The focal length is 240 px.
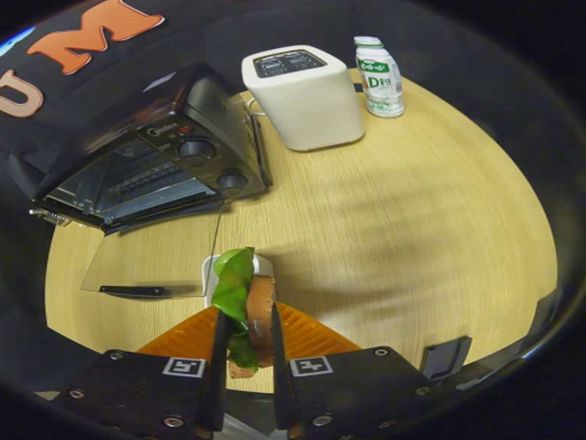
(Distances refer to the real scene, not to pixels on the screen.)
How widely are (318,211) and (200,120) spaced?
7.90 inches

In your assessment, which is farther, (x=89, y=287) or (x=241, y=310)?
(x=89, y=287)

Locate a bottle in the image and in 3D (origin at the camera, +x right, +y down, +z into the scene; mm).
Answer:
[380,78], at (151, -250, 304)

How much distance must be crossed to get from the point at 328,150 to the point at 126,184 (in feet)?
1.32

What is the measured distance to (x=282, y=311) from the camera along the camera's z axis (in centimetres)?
13.2

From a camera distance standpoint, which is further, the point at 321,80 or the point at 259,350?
the point at 321,80

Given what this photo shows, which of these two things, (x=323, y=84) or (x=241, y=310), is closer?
(x=241, y=310)

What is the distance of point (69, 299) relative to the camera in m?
0.37

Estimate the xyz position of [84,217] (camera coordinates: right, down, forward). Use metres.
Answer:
(-0.398, -0.009, 0.344)

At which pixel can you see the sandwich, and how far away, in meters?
[249, 303], 0.138 meters

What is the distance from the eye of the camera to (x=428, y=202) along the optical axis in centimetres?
29.9

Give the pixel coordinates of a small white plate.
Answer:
(210, 272)

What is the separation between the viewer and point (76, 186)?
32.7cm

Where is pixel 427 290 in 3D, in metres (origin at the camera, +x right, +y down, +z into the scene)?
(0.167, 0.094, 0.250)

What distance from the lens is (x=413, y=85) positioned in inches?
16.19

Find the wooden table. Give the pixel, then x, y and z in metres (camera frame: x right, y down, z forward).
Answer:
[398, 228], at (0.138, 0.012, 0.294)

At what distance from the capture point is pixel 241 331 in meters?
0.13

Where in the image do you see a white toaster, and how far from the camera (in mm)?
[305,99], 274 mm

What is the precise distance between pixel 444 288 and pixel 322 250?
0.17 m

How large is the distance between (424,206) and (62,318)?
0.80m

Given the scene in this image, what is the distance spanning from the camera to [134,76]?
0.46 meters

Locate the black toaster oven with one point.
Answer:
(152, 154)

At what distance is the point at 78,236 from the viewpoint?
1.512 ft
